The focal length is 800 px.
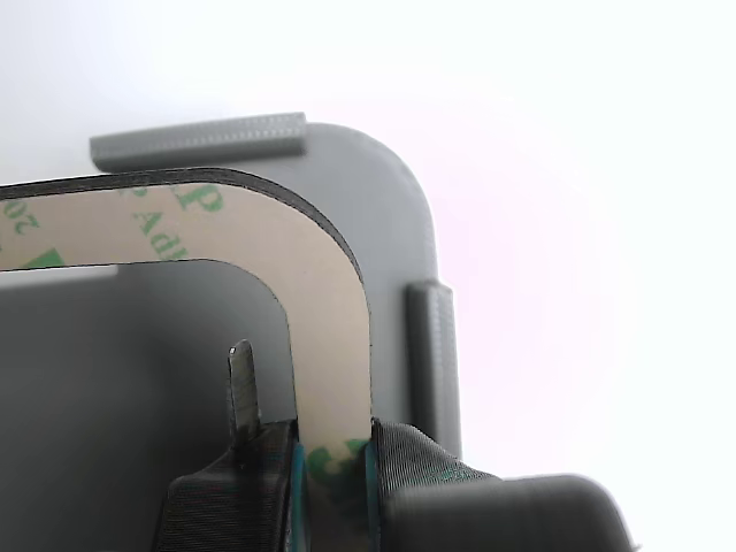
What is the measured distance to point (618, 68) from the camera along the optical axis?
0.269 m

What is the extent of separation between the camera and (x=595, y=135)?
10.63 inches

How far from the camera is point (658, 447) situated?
11.05 inches

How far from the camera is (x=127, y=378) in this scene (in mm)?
212

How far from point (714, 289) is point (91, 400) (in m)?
0.223

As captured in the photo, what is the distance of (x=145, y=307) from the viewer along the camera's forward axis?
210 millimetres

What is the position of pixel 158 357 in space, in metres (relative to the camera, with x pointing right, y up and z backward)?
(-0.062, -0.017, -0.212)

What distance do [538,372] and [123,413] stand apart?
0.143m

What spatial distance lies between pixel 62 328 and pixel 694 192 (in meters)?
0.223

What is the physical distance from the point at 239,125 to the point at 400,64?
9.5cm

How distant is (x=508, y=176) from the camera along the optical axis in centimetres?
26.9

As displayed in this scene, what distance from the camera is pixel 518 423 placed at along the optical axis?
0.904 feet

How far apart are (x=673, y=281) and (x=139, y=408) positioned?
0.191 metres

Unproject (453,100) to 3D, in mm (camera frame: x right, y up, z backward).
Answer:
(25, 67, -266)

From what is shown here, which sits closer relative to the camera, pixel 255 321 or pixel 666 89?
pixel 255 321

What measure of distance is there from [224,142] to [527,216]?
0.121m

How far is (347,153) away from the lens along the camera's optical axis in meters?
0.211

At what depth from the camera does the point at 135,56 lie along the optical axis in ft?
0.840

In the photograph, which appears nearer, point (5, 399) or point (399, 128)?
point (5, 399)

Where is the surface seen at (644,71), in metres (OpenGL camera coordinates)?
(0.098, 0.083, -0.270)
